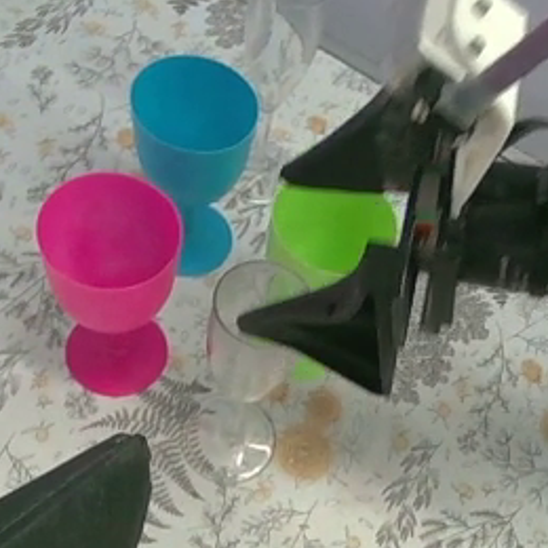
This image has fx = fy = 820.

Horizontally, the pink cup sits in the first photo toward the left.
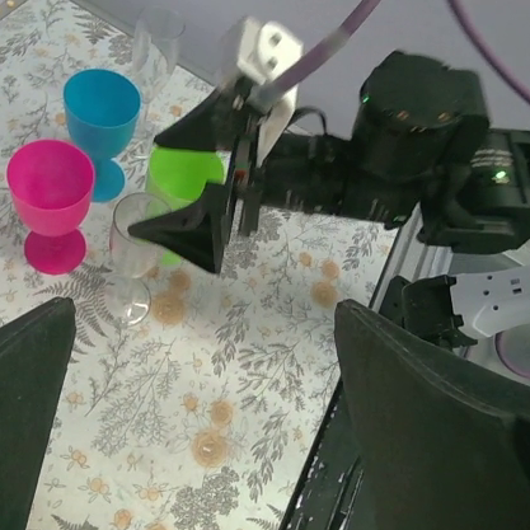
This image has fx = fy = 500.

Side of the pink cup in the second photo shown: left.
